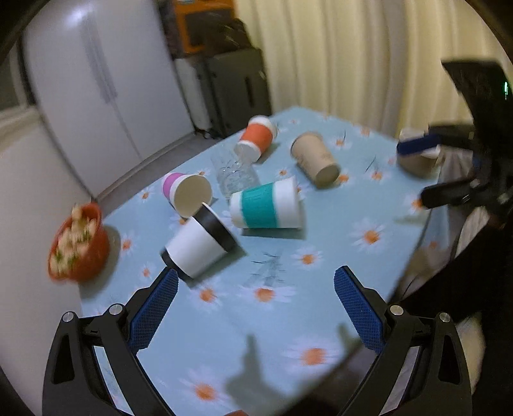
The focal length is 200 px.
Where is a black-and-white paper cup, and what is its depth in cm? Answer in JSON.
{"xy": [204, 240], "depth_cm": 23.3}
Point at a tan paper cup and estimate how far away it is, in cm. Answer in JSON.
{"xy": [308, 149], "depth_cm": 32.4}
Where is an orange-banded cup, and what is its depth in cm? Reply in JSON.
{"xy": [260, 132], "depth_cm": 39.2}
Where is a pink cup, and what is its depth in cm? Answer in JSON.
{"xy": [186, 191], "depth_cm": 30.5}
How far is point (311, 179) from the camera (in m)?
0.329
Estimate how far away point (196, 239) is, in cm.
23.2
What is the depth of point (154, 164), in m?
1.392
